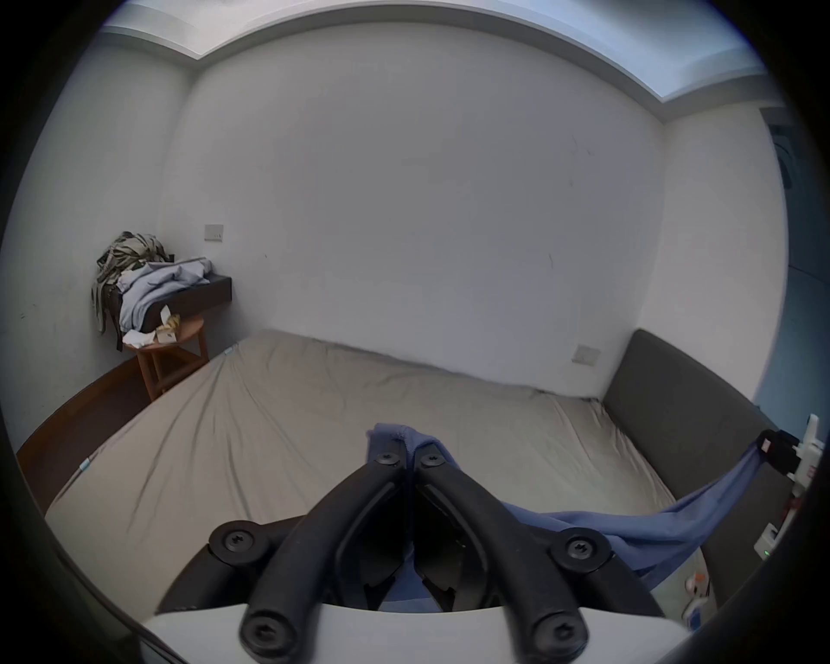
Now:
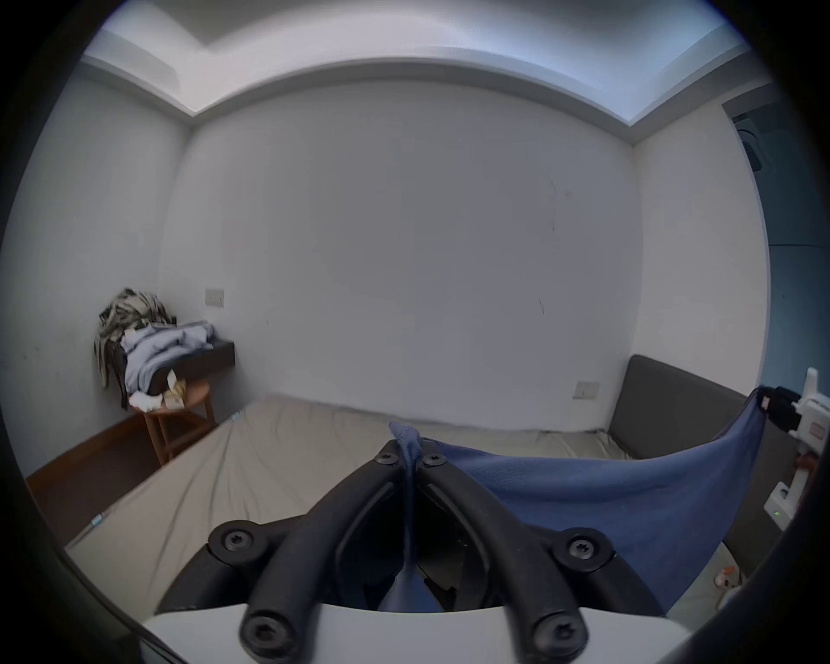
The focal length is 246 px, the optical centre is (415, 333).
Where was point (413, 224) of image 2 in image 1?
[423, 160]
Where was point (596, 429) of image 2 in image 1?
[591, 397]
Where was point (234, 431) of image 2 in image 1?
[225, 365]
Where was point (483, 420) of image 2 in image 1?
[478, 370]
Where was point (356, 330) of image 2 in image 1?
[356, 265]
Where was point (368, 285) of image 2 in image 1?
[371, 219]
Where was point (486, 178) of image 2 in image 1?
[505, 123]
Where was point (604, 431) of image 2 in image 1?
[599, 400]
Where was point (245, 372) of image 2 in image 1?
[241, 307]
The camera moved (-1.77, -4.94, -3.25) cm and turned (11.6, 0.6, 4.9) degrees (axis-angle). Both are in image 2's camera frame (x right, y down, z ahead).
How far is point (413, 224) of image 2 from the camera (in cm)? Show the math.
In image 1: (423, 160)
Lens distortion: too large to triangulate
Depth ≈ 105.2 cm
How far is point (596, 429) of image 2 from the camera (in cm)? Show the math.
In image 1: (591, 397)
Lens distortion: too large to triangulate
Depth ≈ 115.0 cm
